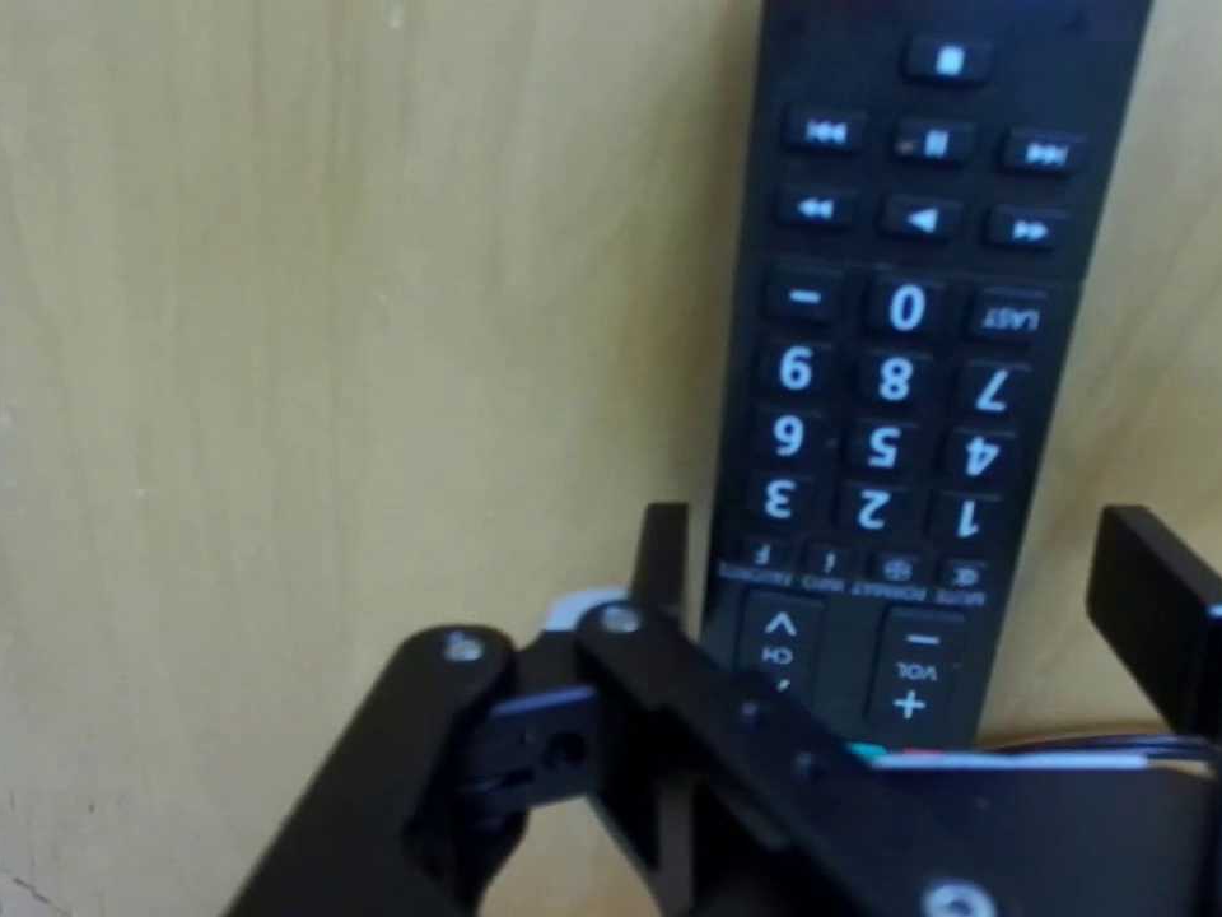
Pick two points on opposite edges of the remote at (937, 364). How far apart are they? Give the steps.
Actual span: about 4.9 cm
Endpoints: (729, 343), (1060, 377)
Span in pixels = sqrt((1060 - 729)^2 + (377 - 343)^2) = 333 px
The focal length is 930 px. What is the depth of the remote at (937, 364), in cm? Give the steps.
Distance from the camera = focal length * actual span / span in pixels = 930 * 4.9 / 333 = 13.7 cm
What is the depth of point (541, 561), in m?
0.185
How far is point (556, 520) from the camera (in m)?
0.181
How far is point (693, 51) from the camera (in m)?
0.147
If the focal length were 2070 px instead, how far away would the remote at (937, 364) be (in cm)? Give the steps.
Distance from the camera = focal length * actual span / span in pixels = 2070 * 4.9 / 333 = 30.5 cm
